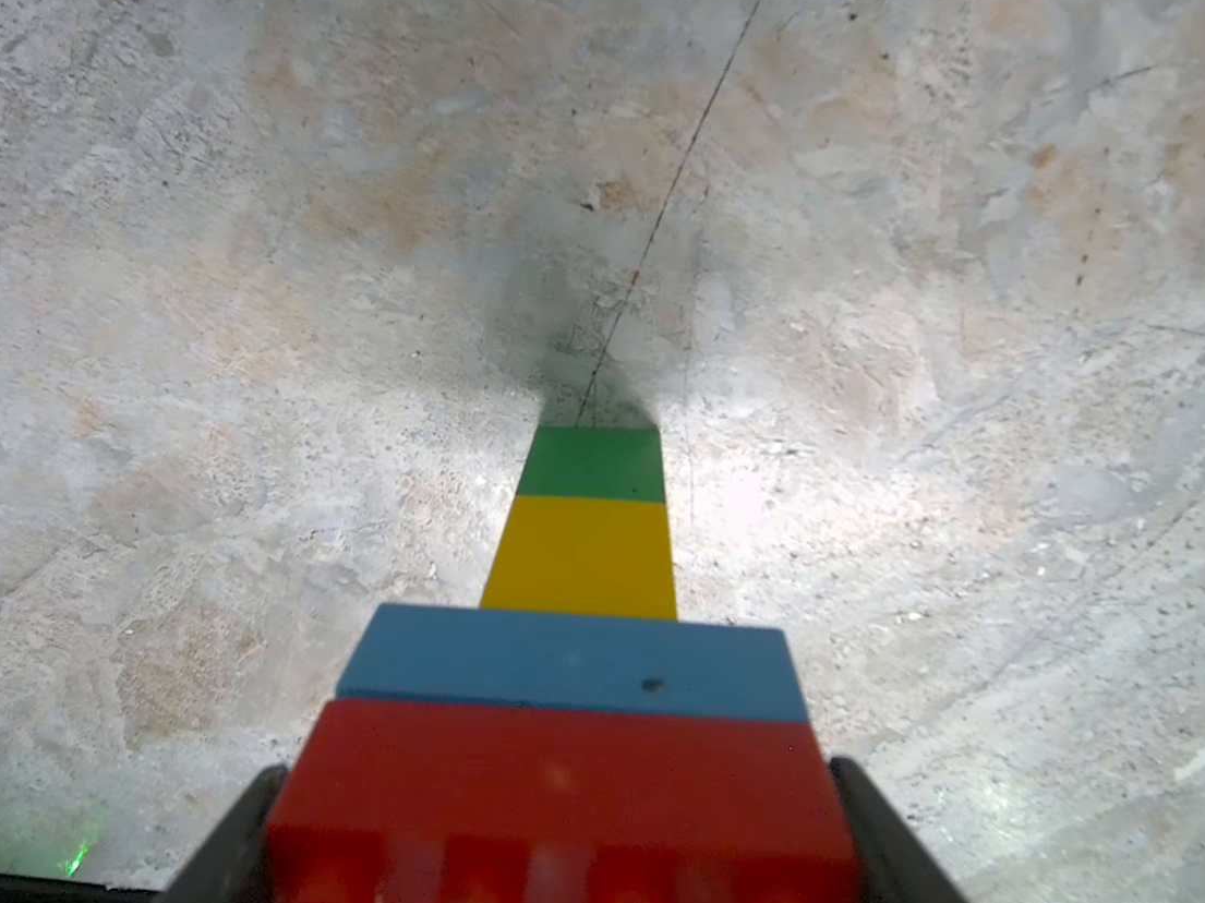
Question: What is the true 3D distance from the blue oblong brick located at (436, 653) to the red lego brick located at (517, 858), in millimeters? Roughly is fine.
Answer: ~32 millimetres

Question: Guess the length of the blue oblong brick located at (436, 653). Measure in millimeters. Roughly is fine.
Answer: 62 millimetres, roughly.

Question: Say the depth of the blue oblong brick located at (436, 653). Measure in millimeters. Roughly is fine.
Answer: Maybe 103 millimetres.

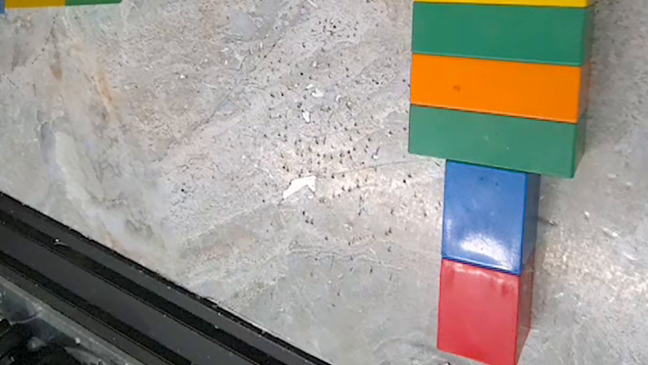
Question: What is the true 3D distance from the red lego brick located at (486, 298) to the green brick located at (509, 143), in millimeters? Roughly is fine.
Answer: ~60 millimetres

Question: Say the depth of the green brick located at (509, 143). Measure in millimeters. Roughly is fine.
Answer: Maybe 230 millimetres.

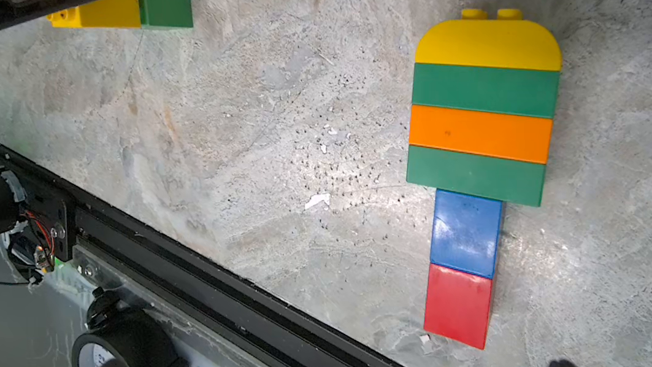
Question: What is the true 3D distance from the green brick located at (498, 179) to the red lego brick located at (457, 291), in millimeters? Roughly is fine.
Answer: ~60 millimetres

Question: Say the depth of the green brick located at (498, 179). Measure in millimeters. Roughly is fine.
Answer: Maybe 195 millimetres.

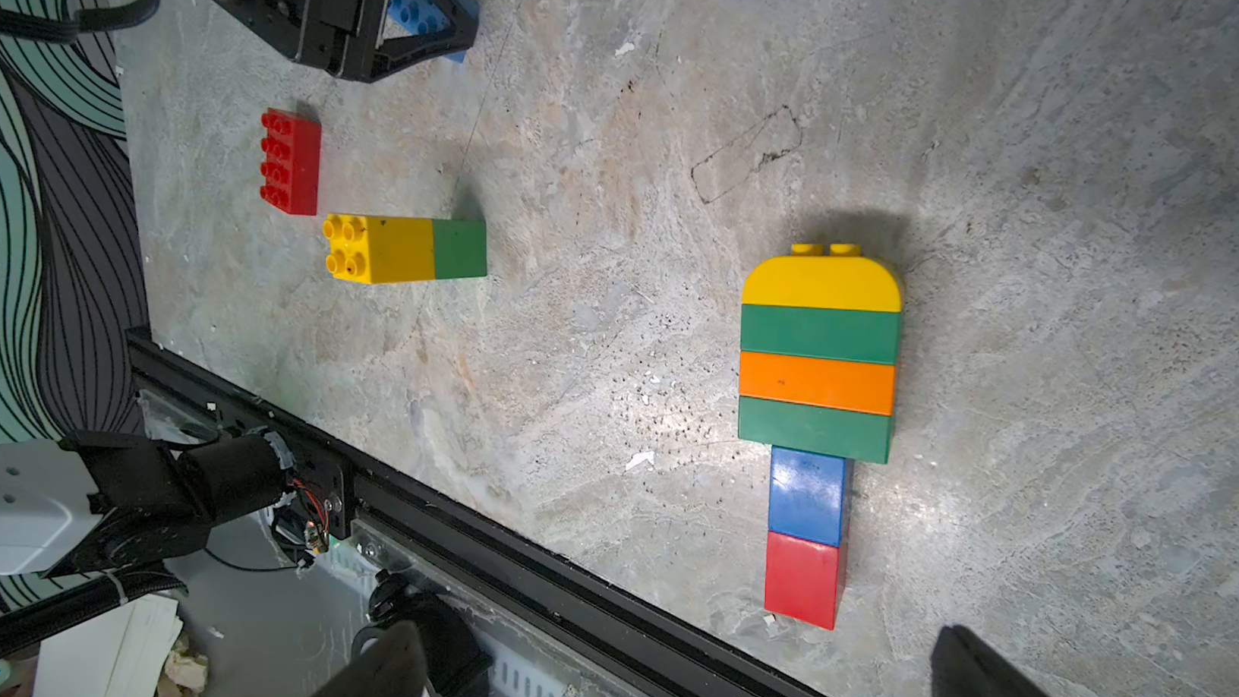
Question: What is the true 3D distance from the green brick located at (842, 433) to the yellow brick located at (381, 250), in millimeters? Roughly is fine.
Answer: ~241 millimetres

Question: Say the depth of the yellow brick located at (381, 250). Measure in millimeters. Roughly is fine.
Answer: Maybe 265 millimetres.

